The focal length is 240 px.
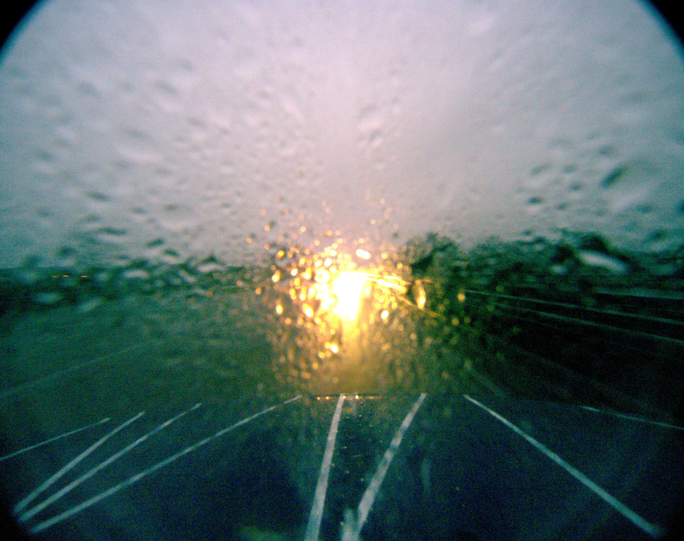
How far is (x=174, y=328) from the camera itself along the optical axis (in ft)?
25.8

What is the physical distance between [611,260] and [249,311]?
50457 mm

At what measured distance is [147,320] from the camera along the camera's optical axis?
9628 mm

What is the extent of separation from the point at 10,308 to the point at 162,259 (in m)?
20.4

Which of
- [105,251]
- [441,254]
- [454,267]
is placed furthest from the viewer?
[441,254]

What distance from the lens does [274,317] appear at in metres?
9.24

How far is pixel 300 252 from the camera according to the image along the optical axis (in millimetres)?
72449

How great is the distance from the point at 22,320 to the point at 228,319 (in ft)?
33.3

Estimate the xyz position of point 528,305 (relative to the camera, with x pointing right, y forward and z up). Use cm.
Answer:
(431, 558, -75)

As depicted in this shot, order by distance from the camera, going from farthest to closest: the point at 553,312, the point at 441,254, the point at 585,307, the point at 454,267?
the point at 441,254, the point at 454,267, the point at 553,312, the point at 585,307

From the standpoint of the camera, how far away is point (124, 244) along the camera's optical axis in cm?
2285

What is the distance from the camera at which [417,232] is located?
70.4m

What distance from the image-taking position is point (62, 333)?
25.4 feet

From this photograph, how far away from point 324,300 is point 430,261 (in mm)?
52202

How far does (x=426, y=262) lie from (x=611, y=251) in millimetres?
33326

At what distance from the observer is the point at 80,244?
68.5 feet

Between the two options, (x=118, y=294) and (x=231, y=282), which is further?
(x=231, y=282)

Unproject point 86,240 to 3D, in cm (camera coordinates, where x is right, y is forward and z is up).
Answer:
(-2367, 2217, 301)

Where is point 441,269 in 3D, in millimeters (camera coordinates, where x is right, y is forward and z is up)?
(21259, 52306, 735)

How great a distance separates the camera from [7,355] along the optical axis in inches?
223

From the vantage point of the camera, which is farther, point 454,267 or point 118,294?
point 454,267

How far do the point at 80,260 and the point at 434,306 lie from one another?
94.6 feet

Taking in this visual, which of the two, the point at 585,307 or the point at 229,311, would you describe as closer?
the point at 585,307
